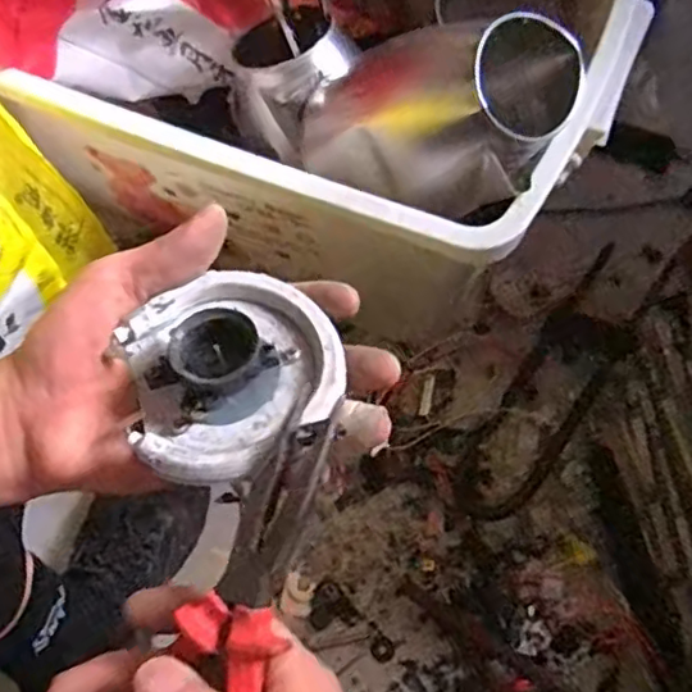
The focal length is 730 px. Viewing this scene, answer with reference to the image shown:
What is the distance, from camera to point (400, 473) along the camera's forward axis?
73.7cm

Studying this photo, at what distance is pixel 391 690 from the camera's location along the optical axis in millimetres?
673

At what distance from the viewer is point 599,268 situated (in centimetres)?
81.3

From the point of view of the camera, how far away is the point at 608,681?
65.0 centimetres

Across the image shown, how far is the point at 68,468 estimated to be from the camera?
306 millimetres

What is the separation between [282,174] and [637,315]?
445mm

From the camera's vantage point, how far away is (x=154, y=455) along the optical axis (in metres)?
0.287

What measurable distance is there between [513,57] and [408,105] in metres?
0.081

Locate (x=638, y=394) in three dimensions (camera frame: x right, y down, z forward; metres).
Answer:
(0.287, 0.047, 0.719)

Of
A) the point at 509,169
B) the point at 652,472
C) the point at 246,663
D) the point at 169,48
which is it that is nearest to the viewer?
the point at 246,663

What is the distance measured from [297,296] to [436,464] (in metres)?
0.445

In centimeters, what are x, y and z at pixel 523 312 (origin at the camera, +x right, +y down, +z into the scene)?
(19.1, -3.7, 78.9)

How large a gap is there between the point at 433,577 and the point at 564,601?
0.122m

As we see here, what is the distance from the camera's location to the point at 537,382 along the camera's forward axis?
0.761 m

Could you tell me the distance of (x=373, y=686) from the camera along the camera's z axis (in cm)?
67.4

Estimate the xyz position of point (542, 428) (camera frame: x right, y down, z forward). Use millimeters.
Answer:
(197, 83, 733)

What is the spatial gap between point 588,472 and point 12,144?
0.570 meters

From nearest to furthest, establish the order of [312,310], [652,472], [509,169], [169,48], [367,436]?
[367,436] → [312,310] → [509,169] → [169,48] → [652,472]

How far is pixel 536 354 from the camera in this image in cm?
77.6

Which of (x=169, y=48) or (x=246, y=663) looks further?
(x=169, y=48)

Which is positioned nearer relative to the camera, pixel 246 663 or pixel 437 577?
pixel 246 663

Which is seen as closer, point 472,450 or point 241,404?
point 241,404

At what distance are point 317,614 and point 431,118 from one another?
462mm
